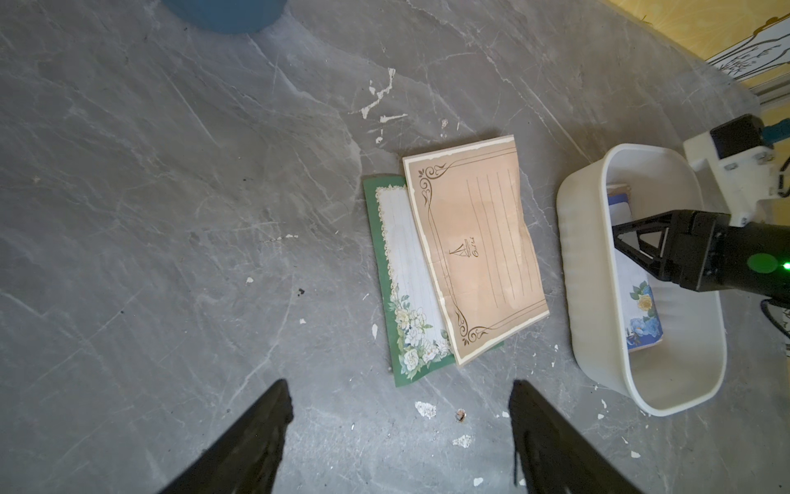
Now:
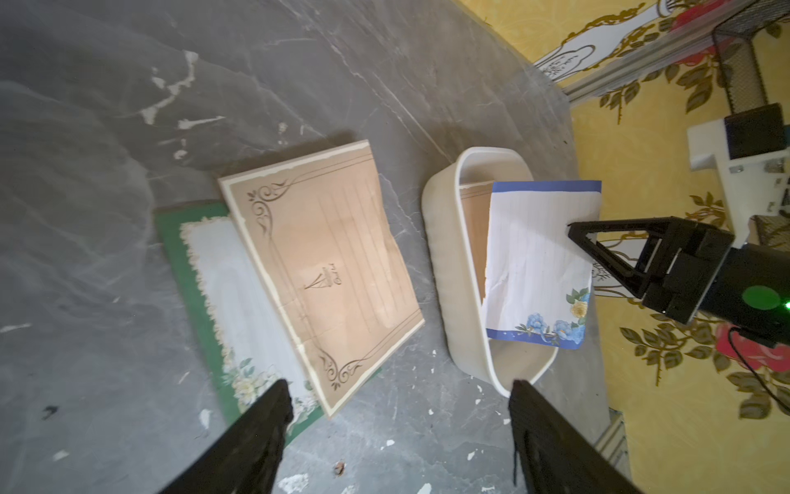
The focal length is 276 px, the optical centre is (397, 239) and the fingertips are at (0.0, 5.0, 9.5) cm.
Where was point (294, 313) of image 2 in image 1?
[440, 271]
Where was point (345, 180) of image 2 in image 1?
[489, 168]
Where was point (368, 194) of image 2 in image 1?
[508, 183]
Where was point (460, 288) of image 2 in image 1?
[594, 283]
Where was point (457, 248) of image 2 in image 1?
[597, 242]
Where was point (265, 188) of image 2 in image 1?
[430, 168]
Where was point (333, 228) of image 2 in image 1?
[475, 208]
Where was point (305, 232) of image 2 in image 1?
[454, 208]
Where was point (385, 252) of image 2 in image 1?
[518, 237]
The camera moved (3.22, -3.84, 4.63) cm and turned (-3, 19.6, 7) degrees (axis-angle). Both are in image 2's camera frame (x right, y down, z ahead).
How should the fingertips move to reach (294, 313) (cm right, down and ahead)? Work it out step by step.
Match in image 1: (440, 271)
Lens distortion: small
Corrected for the turn = (440, 271) rotated by (3, -19.6, -7) degrees = (348, 257)
Parallax in y = 257 − 313 = -56 px
Pixels from centre = 257 − 239 = 18 px
Depth = (focal length × move down − pixels from centre × move ahead) ÷ parallax = (276 × (-3.84) − 18 × 4.63) ÷ (-56) = (-1059.84 − 83.34) ÷ (-56) = -1143.18 ÷ (-56) = 20.4 cm
Right of the camera ≈ -7.6 cm
Down from the camera ≈ 5.1 cm
From the fingertips = (right, down, depth) − fingertips = (-7.6, 5.1, 20.4) − (0.0, 5.0, 9.5) = (-7.6, 0.1, 10.9) cm
If I closed now, would that point be between the fingertips? no
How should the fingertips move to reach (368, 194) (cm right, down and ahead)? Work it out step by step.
Match in image 1: (508, 183)
Lens distortion: small
Corrected for the turn = (508, 183) rotated by (3, -19.6, -7) degrees = (401, 165)
Parallax in x = 401 − 368 = 33 px
Pixels from centre = 401 − 397 = 4 px
Depth = (focal length × move right − pixels from centre × move ahead) ÷ parallax = (276 × 3.22 − 4 × 4.63) ÷ 33 = (888.72 − 18.52) ÷ 33 = 870.2 ÷ 33 = 26.4 cm
Right of the camera ≈ -2.7 cm
Down from the camera ≈ -4.0 cm
From the fingertips = (right, down, depth) − fingertips = (-2.7, -4.0, 26.4) − (0.0, 5.0, 9.5) = (-2.7, -9.0, 16.9) cm
If I closed now, would that point be between the fingertips? no
